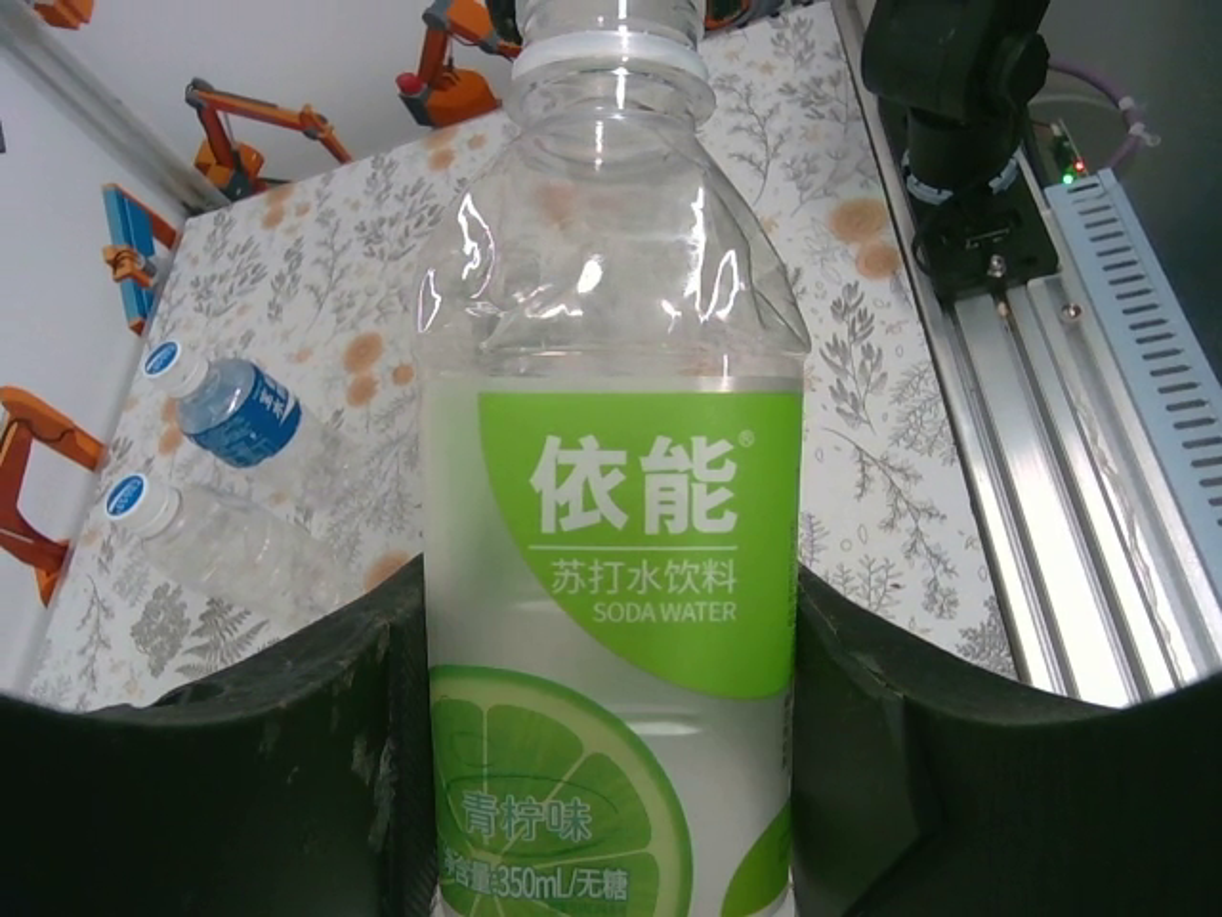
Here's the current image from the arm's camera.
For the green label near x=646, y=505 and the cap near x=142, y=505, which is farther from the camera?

The cap lies farther out.

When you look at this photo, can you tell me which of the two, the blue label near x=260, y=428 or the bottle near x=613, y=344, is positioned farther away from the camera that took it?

Farther: the blue label

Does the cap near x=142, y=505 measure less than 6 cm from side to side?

yes

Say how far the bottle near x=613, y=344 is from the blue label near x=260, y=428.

approx 45.4 cm

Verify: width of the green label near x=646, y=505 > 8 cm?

no

